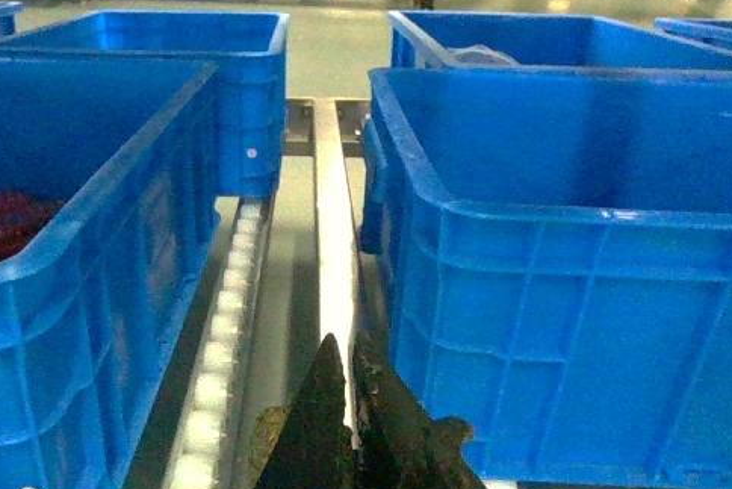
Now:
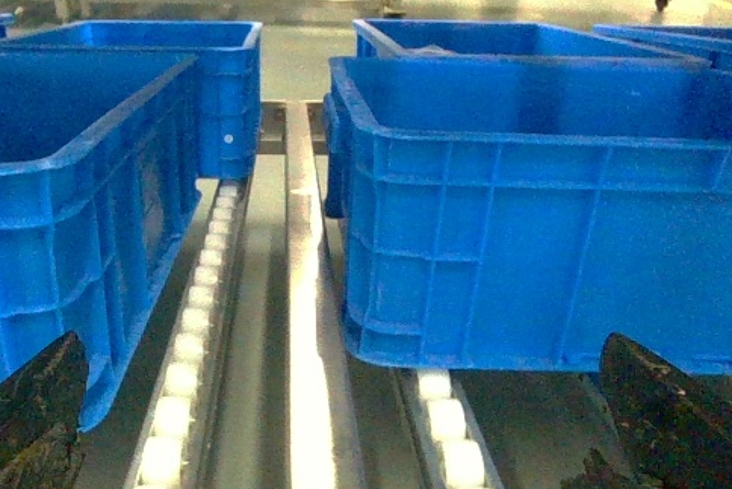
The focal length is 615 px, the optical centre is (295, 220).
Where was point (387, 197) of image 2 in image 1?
[454, 283]
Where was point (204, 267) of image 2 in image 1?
[223, 314]
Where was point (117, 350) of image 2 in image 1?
[116, 450]
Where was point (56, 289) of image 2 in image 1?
[31, 416]
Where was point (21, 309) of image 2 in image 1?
out of view
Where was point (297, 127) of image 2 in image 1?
[326, 129]
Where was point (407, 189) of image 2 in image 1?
[480, 276]
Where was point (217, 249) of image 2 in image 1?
[237, 287]
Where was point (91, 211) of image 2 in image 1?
[77, 306]
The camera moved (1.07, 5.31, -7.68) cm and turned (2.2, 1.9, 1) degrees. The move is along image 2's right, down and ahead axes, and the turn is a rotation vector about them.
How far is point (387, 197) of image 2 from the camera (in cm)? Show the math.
Same point in image 1: (454, 283)
Lens distortion: small
Corrected for the turn = (454, 283) rotated by (-2.2, -1.9, -1) degrees = (434, 304)
Disparity in y = 304 - 197 = 107 px
Pixels from centre = 304 - 220 = 84 px
Depth = (focal length × move down - pixels from centre × move ahead) / disparity = (615 × 5.31 - 84 × (-7.68)) / 107 = (3265.65 - (-645.12)) / 107 = 3910.77 / 107 = 36.5 cm
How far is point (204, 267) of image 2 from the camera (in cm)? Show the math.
Same point in image 1: (223, 314)
Lens distortion: small
Corrected for the turn = (223, 314) rotated by (-2.2, -1.9, -1) degrees = (204, 340)
Disparity in y = 340 - 267 = 73 px
Pixels from centre = 340 - 220 = 120 px
Depth = (focal length × move down - pixels from centre × move ahead) / disparity = (615 × 5.31 - 120 × (-7.68)) / 73 = (3265.65 - (-921.6)) / 73 = 4187.25 / 73 = 57.4 cm
